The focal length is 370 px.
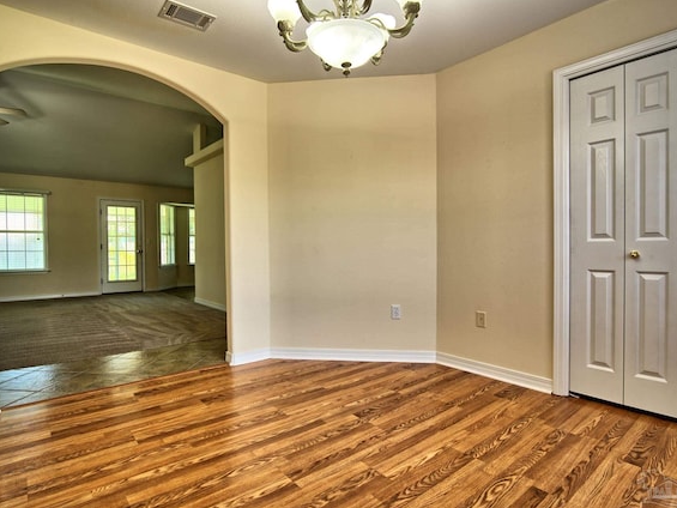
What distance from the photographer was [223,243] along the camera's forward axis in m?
6.12

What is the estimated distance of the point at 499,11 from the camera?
242cm

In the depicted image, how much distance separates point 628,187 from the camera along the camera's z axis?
2.33 meters

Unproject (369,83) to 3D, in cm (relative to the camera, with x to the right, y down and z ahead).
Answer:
(27, -153, 334)

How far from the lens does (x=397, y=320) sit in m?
3.37

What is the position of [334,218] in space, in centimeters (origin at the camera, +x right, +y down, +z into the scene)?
(-4, -32, 340)

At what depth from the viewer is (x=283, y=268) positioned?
3.50m

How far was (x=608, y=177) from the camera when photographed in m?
2.41

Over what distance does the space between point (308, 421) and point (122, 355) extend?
7.73ft

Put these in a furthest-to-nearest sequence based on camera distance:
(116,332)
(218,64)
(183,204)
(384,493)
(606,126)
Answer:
(183,204), (116,332), (218,64), (606,126), (384,493)

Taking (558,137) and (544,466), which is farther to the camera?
(558,137)

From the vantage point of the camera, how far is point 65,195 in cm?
752

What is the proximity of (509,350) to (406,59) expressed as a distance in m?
2.43

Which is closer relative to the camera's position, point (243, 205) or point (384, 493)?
point (384, 493)

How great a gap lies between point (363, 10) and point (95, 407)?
2.77m

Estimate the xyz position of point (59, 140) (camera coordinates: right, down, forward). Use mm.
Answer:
(-4985, -2020, 6370)

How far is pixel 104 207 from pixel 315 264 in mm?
6883

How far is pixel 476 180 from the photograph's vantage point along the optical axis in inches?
120

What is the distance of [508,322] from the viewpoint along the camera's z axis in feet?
9.50

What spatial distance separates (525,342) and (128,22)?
3.56 m

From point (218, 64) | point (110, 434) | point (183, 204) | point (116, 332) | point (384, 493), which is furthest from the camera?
point (183, 204)

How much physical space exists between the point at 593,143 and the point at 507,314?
1.30 m
